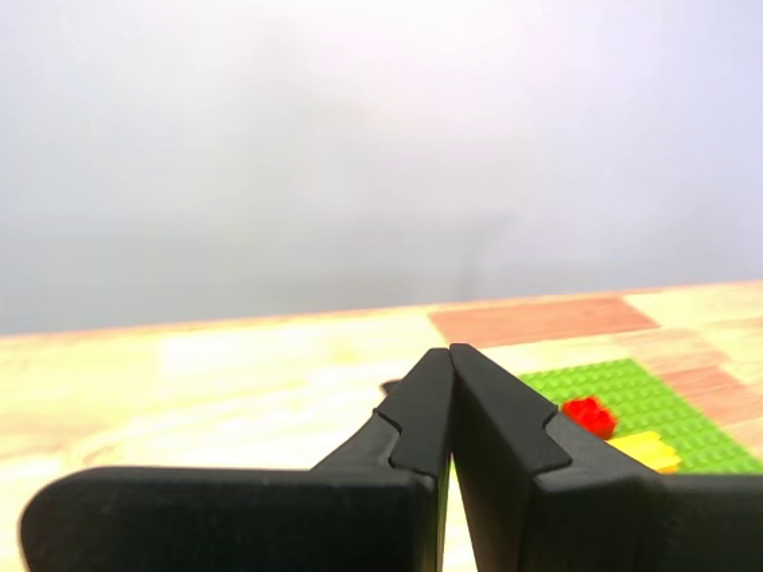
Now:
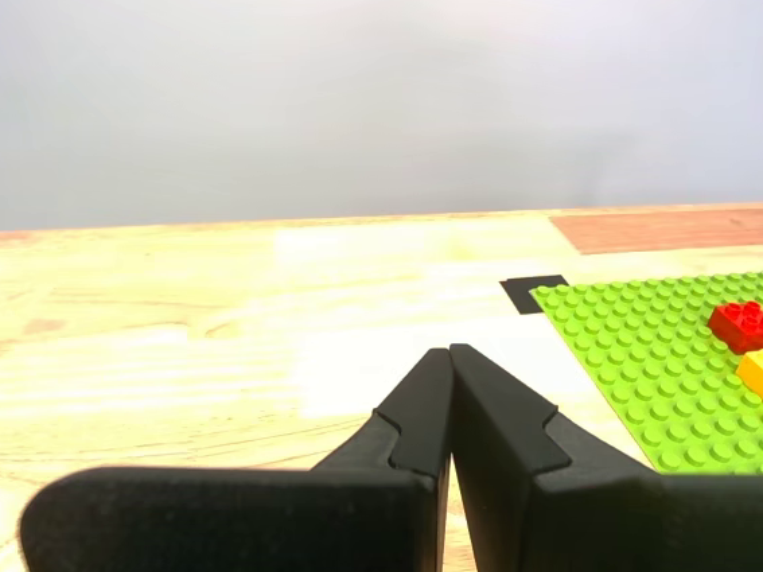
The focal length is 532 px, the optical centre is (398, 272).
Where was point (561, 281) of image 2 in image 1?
hidden
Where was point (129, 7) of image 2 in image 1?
[7, 89]
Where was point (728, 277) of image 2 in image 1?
[577, 369]
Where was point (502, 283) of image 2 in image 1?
[382, 386]
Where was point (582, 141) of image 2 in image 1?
[463, 223]
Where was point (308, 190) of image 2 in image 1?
[199, 270]
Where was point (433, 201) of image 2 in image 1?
[326, 279]
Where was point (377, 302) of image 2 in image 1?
[262, 412]
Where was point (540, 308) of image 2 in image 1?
hidden
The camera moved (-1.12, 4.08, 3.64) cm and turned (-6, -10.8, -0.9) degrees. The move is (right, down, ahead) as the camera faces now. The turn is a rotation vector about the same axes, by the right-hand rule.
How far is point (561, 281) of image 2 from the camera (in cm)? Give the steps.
Match in image 1: hidden, so can't triangulate
Depth ~ 42.7 cm
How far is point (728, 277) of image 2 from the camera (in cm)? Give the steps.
Match in image 1: (577, 369)
Lens distortion: small
Corrected for the turn = (577, 369) rotated by (6, 10.8, 0.9) degrees = (693, 322)
Shift in y = 322 - 277 = 45 px
Pixels from centre = 322 - 272 = 50 px
Depth = (focal length * move down - pixels from centre * move ahead) / shift = (532 * 4.08 - 50 * 3.64) / 45 = (2170.56 - 182) / 45 = 1988.56 / 45 = 44.2 cm
